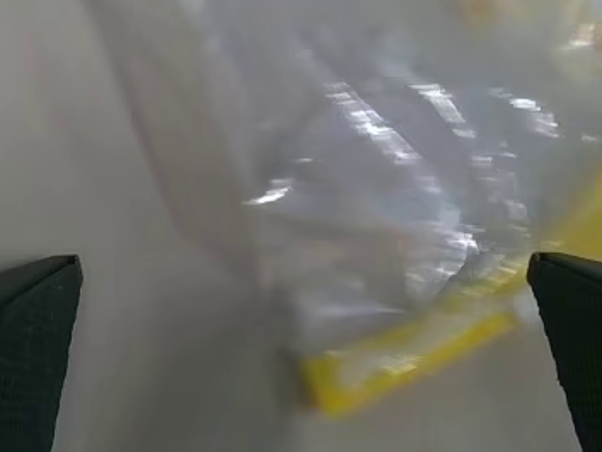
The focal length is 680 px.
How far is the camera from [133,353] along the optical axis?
10.1 centimetres

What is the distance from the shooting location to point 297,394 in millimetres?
111

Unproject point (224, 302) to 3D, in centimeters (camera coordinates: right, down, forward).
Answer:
(-1.3, 1.3, 11.1)

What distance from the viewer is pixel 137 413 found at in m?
0.10

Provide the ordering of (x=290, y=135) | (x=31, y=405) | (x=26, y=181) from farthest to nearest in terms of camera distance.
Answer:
(x=290, y=135), (x=26, y=181), (x=31, y=405)

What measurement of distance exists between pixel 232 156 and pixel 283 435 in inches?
1.93

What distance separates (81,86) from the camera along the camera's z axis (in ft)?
0.37

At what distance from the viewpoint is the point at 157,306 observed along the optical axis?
106 mm

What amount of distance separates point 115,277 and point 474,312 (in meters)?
0.07

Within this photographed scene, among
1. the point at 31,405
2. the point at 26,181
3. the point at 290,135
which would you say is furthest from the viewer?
the point at 290,135

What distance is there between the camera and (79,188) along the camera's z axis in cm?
10.7

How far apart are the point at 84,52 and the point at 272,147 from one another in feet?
0.12

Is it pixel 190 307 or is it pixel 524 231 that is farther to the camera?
pixel 524 231

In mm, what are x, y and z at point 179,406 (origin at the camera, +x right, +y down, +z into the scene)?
(-18, 27, 100)

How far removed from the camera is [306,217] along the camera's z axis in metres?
0.12

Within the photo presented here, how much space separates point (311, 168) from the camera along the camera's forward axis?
0.408 feet

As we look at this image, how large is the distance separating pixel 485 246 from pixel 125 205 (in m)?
0.07

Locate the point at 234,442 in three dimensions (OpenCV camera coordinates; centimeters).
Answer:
(-1.0, 3.2, 10.1)

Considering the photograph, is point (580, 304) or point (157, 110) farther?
point (157, 110)

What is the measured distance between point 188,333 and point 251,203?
2.7cm

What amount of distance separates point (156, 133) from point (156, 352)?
0.04 meters

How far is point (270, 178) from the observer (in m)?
0.12
